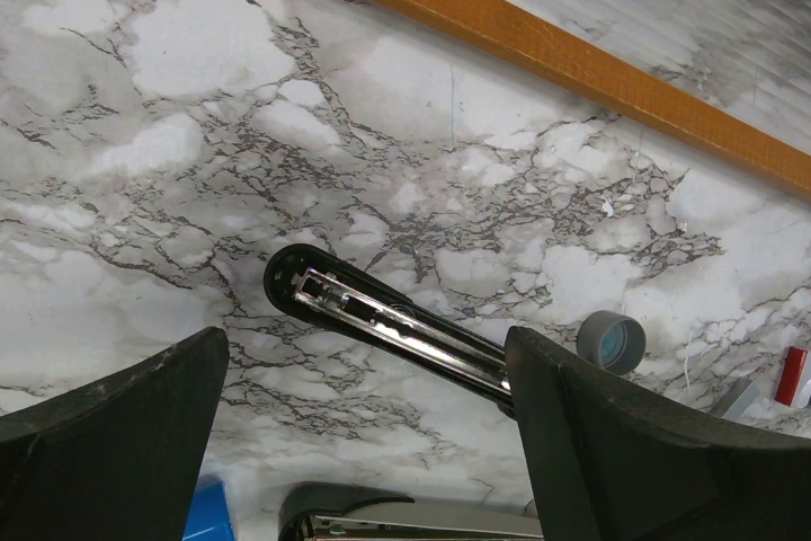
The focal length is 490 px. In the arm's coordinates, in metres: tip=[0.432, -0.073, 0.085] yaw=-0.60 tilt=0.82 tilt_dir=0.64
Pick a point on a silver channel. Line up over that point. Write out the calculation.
Silver channel: at (329, 303)
Going straight down, the gripper lands at: (331, 310)
Gap right in the picture ≈ -0.001 m
Gap up in the picture ≈ 0.003 m
Picture right, in the arm's axes = (cos(yaw), sin(yaw)) = (cos(-0.60), sin(-0.60)) = (0.825, -0.565)
Picture up, in the arm's axes = (-sin(yaw), cos(yaw)) = (0.565, 0.825)
Move = gap right × picture right + gap up × picture up = -0.001 × (0.825, -0.565) + 0.003 × (0.565, 0.825) = (0.001, 0.003) m
New position = tip + move = (0.432, -0.073) + (0.001, 0.003) = (0.433, -0.070) m
Distance to move = √(0.001² + 0.003²) = 0.003 m
Lined up before moving (within 0.02 m)? 0.003 < 0.02, so yes
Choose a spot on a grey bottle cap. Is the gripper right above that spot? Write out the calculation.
Grey bottle cap: at (611, 337)
Going straight down, the gripper lands at: (331, 310)
Gap right in the picture ≈ 0.148 m
Gap up in the picture ≈ -0.023 m
Picture right, in the arm's axes = (cos(yaw), sin(yaw)) = (cos(-0.60), sin(-0.60)) = (0.825, -0.565)
Picture up, in the arm's axes = (-sin(yaw), cos(yaw)) = (0.565, 0.825)
Move = gap right × picture right + gap up × picture up = 0.148 × (0.825, -0.565) + (-0.023) × (0.565, 0.825) = (0.109, -0.103) m
New position = tip + move = (0.432, -0.073) + (0.109, -0.103) = (0.541, -0.176) m
Distance to move = √(0.109² + (-0.103)²) = 0.150 m
Lined up (within 0.02 m)? 0.150 ≥ 0.02, so no
